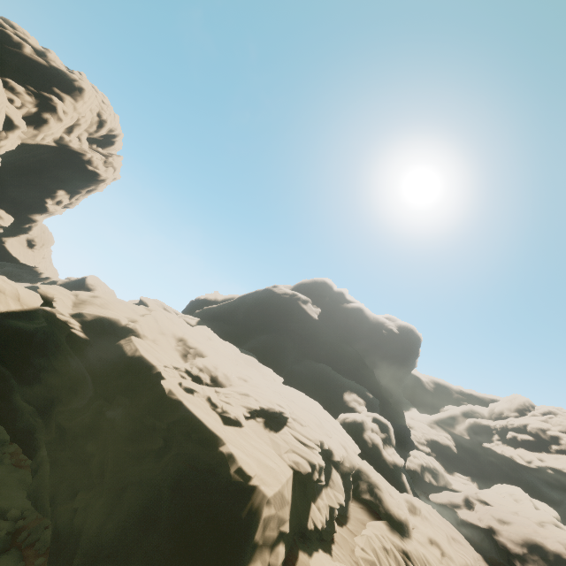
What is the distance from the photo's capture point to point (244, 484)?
13.1m

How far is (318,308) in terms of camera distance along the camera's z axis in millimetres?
62719

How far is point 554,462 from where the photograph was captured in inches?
1844

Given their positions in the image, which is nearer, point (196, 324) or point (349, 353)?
point (196, 324)

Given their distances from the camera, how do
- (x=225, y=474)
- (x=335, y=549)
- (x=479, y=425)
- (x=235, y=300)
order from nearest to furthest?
(x=225, y=474), (x=335, y=549), (x=235, y=300), (x=479, y=425)

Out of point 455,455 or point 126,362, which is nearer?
point 126,362

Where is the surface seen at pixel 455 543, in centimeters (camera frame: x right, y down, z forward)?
(1542, 2322, 2523)

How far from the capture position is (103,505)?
1265 cm

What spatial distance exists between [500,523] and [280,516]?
35.5m

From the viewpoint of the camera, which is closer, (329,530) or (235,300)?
(329,530)

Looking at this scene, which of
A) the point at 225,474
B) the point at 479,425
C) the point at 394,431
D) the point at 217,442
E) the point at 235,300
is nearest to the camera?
the point at 225,474

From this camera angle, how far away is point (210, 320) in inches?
2244

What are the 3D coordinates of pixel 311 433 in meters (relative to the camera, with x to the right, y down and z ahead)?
(2.09, 10.99, 20.62)

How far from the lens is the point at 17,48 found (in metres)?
40.8

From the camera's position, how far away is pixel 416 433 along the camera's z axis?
64.2m

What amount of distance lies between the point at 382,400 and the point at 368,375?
5.22 metres

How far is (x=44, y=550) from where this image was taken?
15.5 metres

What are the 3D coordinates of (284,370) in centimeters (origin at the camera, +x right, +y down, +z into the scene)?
(23, 1496, 4859)

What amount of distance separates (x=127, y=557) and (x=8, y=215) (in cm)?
6593

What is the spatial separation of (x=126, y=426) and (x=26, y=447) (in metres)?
10.3

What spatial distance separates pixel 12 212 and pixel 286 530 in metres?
71.7

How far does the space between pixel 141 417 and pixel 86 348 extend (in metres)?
6.13

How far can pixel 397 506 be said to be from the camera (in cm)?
2353
